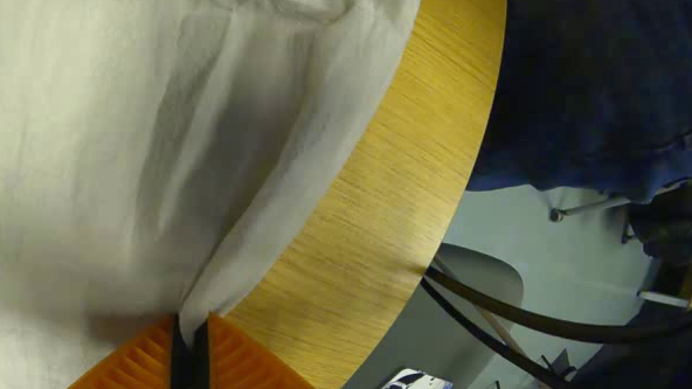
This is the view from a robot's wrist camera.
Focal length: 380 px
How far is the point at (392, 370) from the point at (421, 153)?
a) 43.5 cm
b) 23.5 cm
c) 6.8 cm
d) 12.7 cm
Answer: a)
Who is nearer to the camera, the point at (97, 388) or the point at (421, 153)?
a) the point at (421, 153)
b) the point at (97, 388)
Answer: b)
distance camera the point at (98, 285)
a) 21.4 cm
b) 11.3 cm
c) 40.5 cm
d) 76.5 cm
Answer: b)
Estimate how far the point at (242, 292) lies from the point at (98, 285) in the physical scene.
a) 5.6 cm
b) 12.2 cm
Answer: a)
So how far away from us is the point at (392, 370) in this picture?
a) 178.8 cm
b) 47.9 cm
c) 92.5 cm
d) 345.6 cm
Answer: b)
